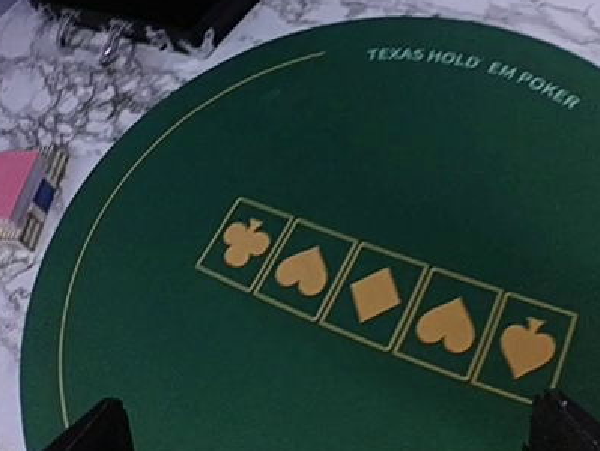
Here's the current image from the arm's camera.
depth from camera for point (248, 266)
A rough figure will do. Depth: 32 cm.
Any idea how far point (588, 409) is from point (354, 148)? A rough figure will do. My estimate is 22 cm.
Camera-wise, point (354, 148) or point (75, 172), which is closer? The nearer one is point (354, 148).
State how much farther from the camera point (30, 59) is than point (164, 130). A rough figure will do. About 12 cm.
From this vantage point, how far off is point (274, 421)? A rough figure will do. Its depth is about 27 cm.
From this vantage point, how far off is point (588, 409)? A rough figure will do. Roughly 23 cm.
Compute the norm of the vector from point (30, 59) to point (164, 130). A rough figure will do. ~26 cm
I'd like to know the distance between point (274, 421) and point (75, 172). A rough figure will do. Straight line: 26 cm.
